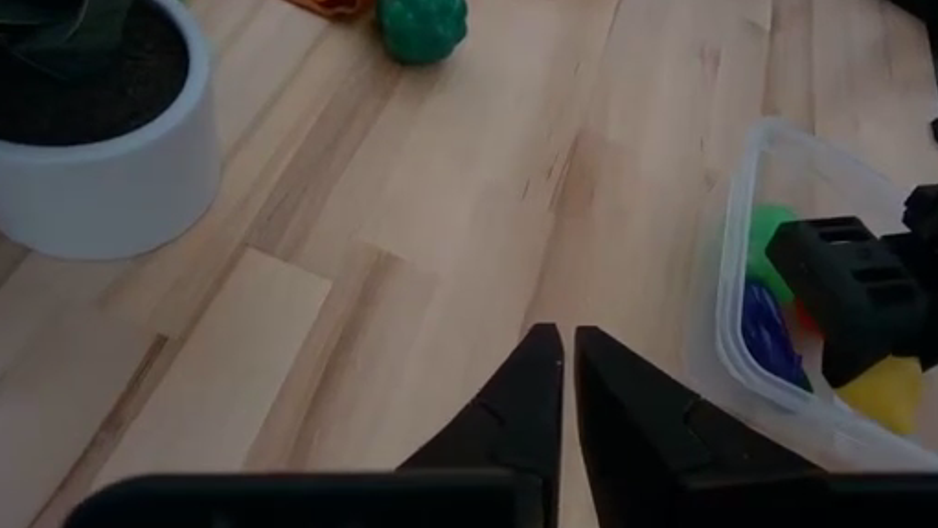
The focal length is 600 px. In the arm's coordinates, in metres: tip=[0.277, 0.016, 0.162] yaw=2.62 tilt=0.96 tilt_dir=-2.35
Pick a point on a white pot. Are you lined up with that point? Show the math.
White pot: pixel (94, 201)
Spot straight below the gripper: (396, 512)
Offset right in the picture ≈ -0.128 m
Offset up in the picture ≈ 0.088 m
Picture right, in the arm's axes = (cos(yaw), sin(yaw)) = (cos(2.62), sin(2.62)) = (-0.867, 0.498)
Picture up, in the arm's axes = (-sin(yaw), cos(yaw)) = (-0.498, -0.867)
Move = offset right × picture right + offset up × picture up = -0.128 × (-0.867, 0.498) + 0.088 × (-0.498, -0.867) = (0.067, -0.140) m
Goal = tip + move = (0.277, 0.016) + (0.067, -0.140) = (0.344, -0.124) m
Distance to move = √(0.067² + (-0.140)²) = 0.155 m
Lined up (within 0.02 m)? 0.155 ≥ 0.02, so no
